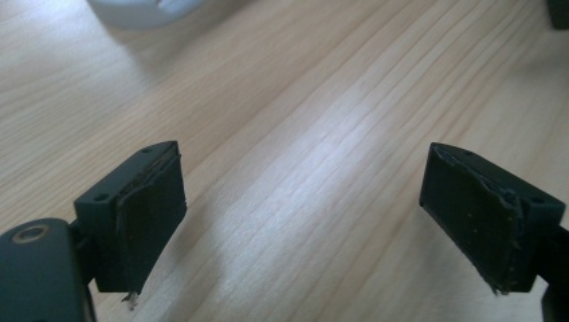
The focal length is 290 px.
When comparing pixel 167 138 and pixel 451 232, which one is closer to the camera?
pixel 451 232

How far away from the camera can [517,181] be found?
0.070 metres

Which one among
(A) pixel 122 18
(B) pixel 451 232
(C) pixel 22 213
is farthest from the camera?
(A) pixel 122 18

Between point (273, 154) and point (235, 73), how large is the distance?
0.167 ft

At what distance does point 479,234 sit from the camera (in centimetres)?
7.4

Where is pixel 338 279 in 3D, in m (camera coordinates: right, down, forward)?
(0.019, 0.041, 0.101)

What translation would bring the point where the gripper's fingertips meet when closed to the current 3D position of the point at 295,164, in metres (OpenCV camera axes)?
(-0.005, -0.001, 0.011)

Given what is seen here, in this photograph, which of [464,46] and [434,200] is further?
[464,46]

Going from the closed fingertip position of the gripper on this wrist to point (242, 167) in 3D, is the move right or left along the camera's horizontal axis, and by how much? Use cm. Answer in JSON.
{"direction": "left", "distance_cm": 2.8}

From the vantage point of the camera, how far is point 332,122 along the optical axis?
13.2 centimetres

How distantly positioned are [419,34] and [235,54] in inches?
4.01

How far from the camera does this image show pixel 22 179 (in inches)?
4.68

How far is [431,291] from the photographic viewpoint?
9.9 centimetres

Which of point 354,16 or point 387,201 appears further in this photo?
point 354,16

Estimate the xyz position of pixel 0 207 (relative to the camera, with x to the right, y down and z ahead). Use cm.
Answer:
(-11.1, 1.8, 11.3)

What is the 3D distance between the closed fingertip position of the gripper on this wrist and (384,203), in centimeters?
3.3

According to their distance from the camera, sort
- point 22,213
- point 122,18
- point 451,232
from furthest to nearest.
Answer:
point 122,18, point 22,213, point 451,232

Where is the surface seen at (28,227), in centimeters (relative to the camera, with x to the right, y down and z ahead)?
(-5.6, 1.4, 6.3)

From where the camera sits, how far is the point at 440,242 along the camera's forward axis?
0.107 m

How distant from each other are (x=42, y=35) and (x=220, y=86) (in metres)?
0.109

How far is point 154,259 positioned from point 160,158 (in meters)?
0.028

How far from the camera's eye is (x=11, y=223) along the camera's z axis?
0.362ft

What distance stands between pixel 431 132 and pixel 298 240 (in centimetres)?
7.7

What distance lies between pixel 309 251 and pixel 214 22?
0.445 ft

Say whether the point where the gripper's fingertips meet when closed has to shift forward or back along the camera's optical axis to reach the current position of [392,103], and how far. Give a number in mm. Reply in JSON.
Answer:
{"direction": "forward", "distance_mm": 26}

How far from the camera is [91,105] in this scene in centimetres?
13.7

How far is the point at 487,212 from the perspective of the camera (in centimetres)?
7.0
